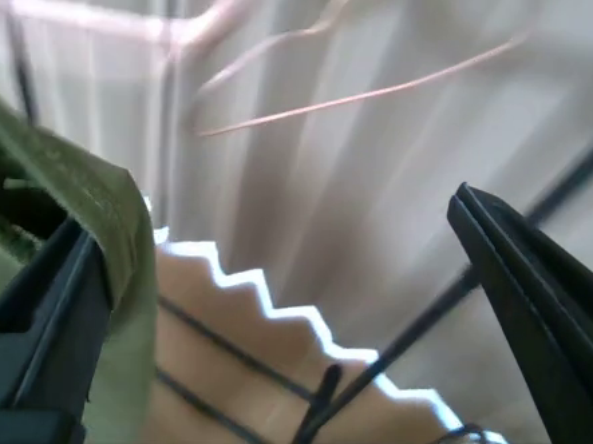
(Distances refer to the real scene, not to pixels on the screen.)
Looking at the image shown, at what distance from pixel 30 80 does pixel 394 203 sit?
32.94 inches

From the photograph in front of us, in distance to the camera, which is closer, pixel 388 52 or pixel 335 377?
pixel 388 52

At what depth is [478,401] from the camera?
44.00 inches

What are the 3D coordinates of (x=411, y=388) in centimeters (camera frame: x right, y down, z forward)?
(30.4, 44.3, 117.8)

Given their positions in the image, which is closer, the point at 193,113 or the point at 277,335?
the point at 193,113

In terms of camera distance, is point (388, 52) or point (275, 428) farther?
point (275, 428)

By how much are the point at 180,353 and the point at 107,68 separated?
0.657m

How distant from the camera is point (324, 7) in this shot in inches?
22.93

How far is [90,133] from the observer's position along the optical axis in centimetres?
98.9

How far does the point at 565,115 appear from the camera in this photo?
1.884ft

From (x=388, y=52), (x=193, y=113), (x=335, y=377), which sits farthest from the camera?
(x=335, y=377)

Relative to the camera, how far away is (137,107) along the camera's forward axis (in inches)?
34.00

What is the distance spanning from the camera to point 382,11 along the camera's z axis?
22.11 inches

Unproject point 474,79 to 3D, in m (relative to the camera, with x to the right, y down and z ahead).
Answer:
(0.233, -0.188, 0.584)

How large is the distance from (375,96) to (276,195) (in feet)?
1.050

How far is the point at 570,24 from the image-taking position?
50.1 cm

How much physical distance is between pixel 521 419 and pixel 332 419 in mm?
452

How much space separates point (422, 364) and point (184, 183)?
0.745 meters

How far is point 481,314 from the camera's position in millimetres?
901

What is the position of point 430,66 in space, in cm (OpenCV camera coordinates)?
(17.9, -20.9, 59.2)

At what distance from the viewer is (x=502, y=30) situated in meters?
0.530

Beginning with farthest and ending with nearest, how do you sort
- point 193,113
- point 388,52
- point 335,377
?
point 335,377 → point 193,113 → point 388,52

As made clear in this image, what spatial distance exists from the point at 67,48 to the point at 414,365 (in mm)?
1088
